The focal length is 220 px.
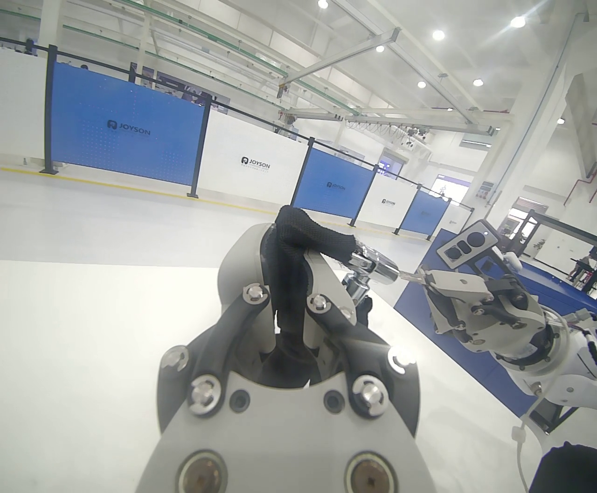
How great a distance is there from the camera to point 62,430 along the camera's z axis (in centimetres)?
19.5

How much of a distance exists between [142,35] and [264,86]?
2985 millimetres

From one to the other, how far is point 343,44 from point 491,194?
4.156 metres

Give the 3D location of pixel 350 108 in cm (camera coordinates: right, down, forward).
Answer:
(174.7, -393.9, 620.9)

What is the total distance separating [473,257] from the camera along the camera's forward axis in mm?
261

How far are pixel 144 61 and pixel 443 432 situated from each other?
634.7 cm

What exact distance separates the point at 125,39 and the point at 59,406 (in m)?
6.147

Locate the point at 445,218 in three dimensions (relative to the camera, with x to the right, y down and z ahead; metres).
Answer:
(3.368, -0.622, 4.707)

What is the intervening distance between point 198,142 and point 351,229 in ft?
9.047

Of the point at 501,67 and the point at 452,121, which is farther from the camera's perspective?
the point at 452,121

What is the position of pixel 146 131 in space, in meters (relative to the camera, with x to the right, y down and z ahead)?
(-1.654, -1.334, 2.502)

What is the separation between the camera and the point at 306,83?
19.684 feet

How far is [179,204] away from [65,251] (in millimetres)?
1468

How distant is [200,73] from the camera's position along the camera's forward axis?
4.924 metres

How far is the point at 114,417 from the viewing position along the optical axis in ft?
0.731

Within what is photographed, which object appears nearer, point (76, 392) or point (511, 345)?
point (511, 345)

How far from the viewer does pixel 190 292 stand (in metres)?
0.440

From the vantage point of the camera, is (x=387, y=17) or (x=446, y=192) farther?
(x=446, y=192)

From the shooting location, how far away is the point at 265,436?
5.3 cm

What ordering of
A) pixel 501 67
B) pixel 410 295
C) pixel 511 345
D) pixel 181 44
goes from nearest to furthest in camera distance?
pixel 511 345 → pixel 410 295 → pixel 501 67 → pixel 181 44

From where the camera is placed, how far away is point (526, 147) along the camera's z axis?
11.354 feet

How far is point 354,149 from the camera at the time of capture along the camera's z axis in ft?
20.592

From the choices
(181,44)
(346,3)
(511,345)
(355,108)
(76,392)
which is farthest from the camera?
(355,108)
